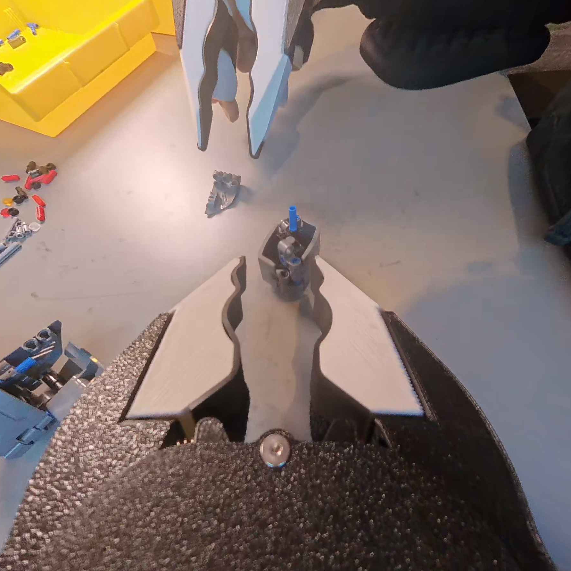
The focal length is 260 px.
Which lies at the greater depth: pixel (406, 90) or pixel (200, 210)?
pixel (406, 90)

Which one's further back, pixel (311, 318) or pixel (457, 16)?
pixel (457, 16)

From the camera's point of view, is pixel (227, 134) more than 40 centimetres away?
nope

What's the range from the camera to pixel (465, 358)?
15.8 centimetres

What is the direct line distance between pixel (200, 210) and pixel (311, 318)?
13.6 centimetres

